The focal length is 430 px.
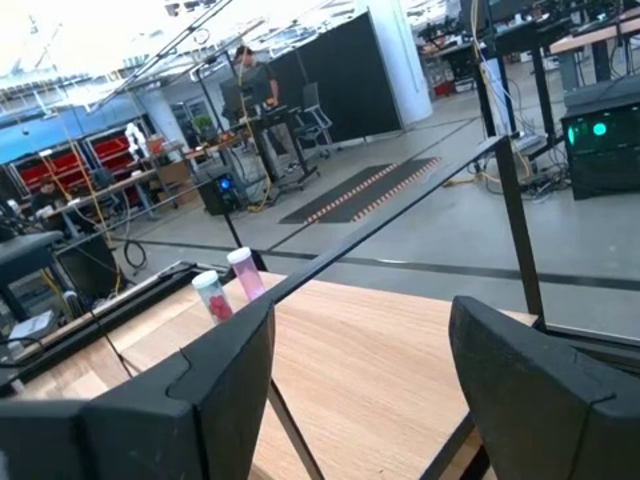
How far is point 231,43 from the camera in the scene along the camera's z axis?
180.20 inches

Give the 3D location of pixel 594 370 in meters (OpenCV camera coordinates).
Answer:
(0.043, 0.020, 0.066)

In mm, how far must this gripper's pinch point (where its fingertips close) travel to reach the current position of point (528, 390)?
45

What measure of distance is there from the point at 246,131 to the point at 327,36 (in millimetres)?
1415

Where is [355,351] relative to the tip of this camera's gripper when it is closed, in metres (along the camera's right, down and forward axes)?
(0.021, 0.080, 0.275)

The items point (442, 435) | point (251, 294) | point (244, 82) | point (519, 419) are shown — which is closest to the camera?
point (519, 419)

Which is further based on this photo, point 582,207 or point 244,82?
point 244,82

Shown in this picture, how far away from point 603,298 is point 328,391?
1.615 meters

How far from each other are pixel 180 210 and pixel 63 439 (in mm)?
5467

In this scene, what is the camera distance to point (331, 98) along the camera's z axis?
4.980m

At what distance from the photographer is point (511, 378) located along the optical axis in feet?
0.250

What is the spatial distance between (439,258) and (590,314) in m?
0.850

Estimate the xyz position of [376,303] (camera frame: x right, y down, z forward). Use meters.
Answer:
(0.059, 0.066, 0.450)

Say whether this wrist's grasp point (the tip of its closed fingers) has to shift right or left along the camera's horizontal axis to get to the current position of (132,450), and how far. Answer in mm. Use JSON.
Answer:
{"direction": "left", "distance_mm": 30}

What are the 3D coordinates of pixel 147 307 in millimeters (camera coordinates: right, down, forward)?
(-302, 118, 753)

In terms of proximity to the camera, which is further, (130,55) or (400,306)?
(130,55)

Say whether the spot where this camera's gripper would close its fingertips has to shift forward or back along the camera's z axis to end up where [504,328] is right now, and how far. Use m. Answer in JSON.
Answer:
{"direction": "back", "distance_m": 0.025}

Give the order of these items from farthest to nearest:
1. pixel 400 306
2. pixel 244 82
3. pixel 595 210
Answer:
pixel 244 82 → pixel 595 210 → pixel 400 306

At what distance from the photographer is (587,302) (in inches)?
62.73

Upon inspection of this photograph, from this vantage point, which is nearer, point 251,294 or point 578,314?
point 251,294

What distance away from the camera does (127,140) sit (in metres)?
4.700

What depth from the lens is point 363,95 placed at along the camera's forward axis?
4.809m

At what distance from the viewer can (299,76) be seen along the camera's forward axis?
4811mm

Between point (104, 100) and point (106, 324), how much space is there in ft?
15.090

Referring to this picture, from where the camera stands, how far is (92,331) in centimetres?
71.2

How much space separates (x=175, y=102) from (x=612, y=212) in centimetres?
441.8

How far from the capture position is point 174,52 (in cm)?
454.4
